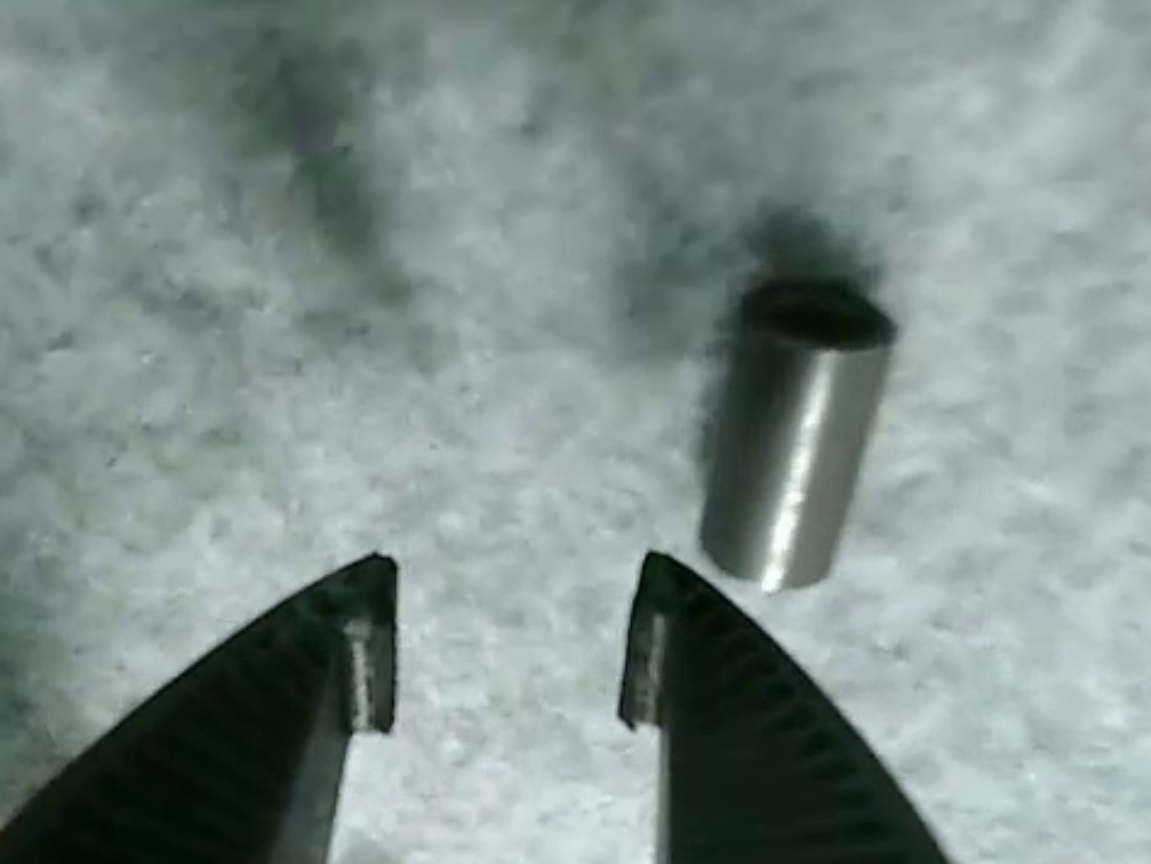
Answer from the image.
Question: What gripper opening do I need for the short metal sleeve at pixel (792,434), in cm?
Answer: 1.9 cm

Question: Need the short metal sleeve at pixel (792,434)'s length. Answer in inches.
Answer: 1.5 in

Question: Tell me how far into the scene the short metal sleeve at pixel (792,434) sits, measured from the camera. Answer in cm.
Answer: 12.7 cm

